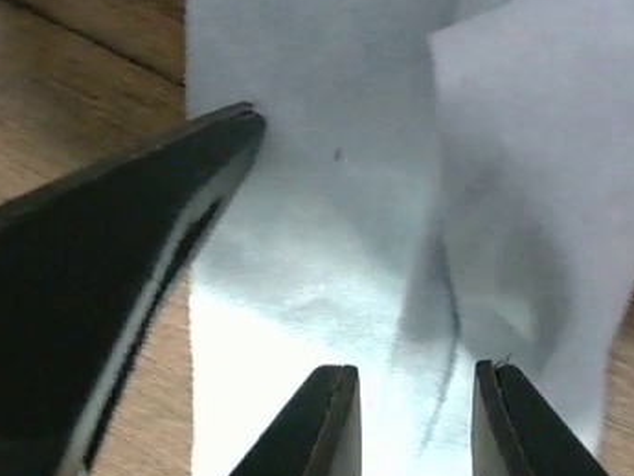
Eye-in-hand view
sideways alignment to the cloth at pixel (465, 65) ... 0.8cm right.
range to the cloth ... 10.9cm.
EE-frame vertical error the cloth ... 3.6cm up.
